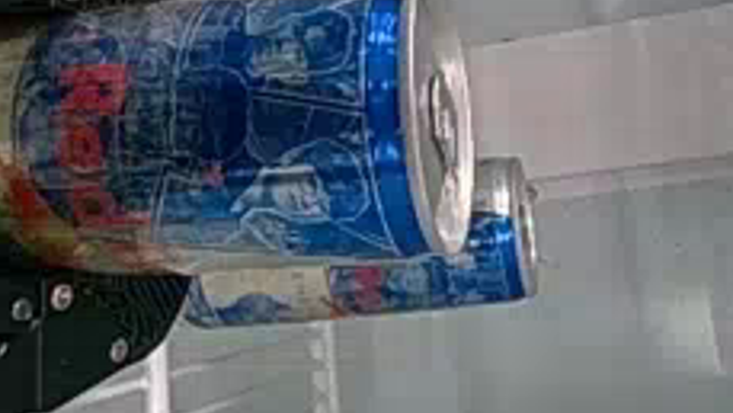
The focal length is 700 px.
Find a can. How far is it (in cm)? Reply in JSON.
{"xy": [148, 136], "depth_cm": 12.7}
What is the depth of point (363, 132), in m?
0.118
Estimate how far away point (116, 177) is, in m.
0.129
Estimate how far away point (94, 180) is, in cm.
12.9
